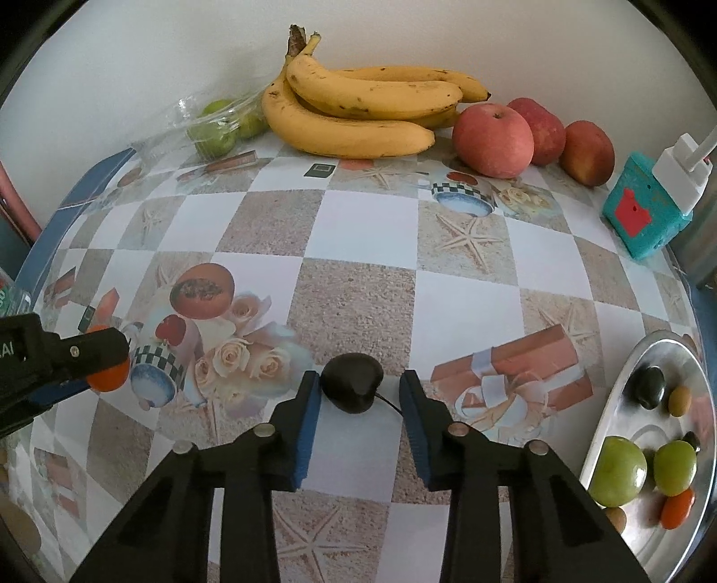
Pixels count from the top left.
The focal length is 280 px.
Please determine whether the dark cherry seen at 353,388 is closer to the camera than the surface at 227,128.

yes

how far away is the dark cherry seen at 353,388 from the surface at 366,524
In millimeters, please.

about 66 mm

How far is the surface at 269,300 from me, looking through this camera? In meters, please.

about 0.15 m

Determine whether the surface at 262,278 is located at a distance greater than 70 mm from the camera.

yes

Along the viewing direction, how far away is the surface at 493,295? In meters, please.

about 0.15 m

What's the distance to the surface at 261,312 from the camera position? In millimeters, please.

about 147 mm

